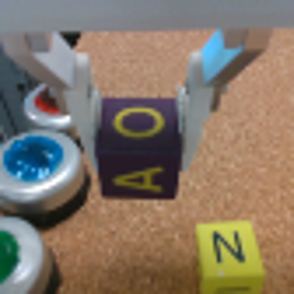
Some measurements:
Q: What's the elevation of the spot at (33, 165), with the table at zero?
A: about 0.041 metres
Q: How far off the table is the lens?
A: about 0.229 metres
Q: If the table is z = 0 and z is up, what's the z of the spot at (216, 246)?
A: about 0.034 metres
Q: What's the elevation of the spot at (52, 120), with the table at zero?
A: about 0.035 metres
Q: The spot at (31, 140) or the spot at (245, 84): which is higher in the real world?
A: the spot at (31, 140)
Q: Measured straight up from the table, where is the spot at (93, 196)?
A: about 0.000 metres
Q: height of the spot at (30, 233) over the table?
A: about 0.033 metres
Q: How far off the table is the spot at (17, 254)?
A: about 0.037 metres
